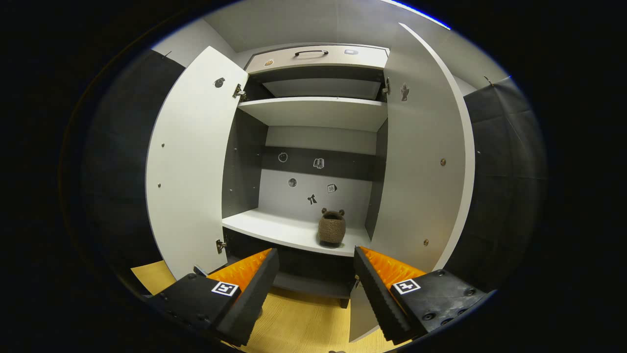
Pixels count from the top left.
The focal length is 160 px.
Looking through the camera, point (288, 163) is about 68.9 cm away.
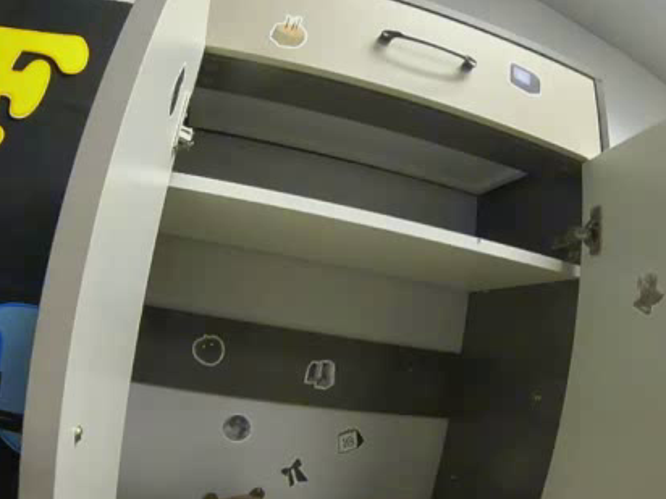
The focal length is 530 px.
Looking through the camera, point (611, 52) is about 210.9 cm away.
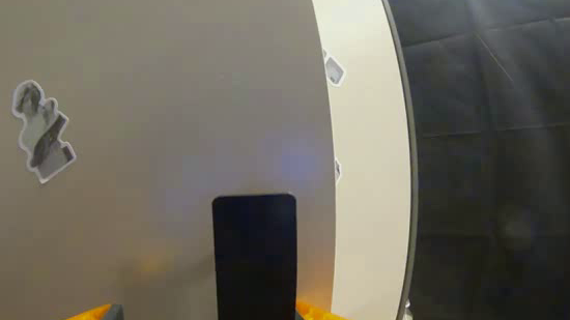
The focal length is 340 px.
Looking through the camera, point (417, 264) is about 121.9 cm away.
